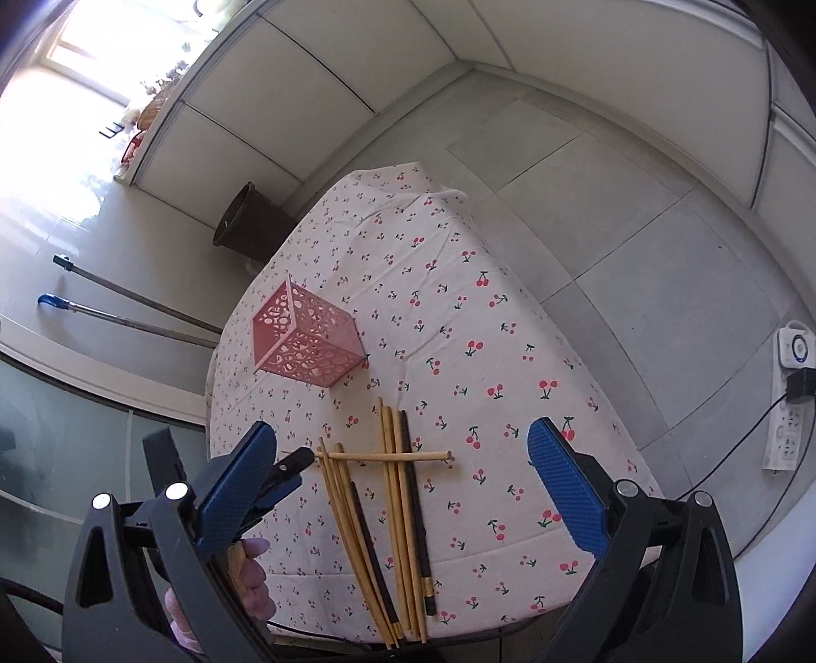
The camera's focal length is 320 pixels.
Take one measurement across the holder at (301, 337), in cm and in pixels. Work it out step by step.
Actual span ~ 9.5 cm
Edges: (286, 377), (330, 303)
Span in the image = sqrt((330 - 286)**2 + (377 - 303)**2) = 86 px
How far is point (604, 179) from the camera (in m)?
0.482
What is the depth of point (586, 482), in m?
0.070
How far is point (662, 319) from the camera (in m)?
0.363
